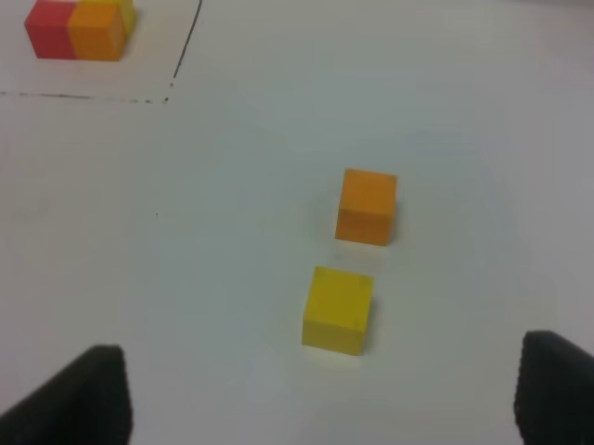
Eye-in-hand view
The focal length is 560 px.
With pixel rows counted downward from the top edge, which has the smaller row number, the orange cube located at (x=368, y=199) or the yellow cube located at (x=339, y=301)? the orange cube
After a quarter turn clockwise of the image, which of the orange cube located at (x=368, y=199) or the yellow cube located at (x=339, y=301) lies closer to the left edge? the yellow cube
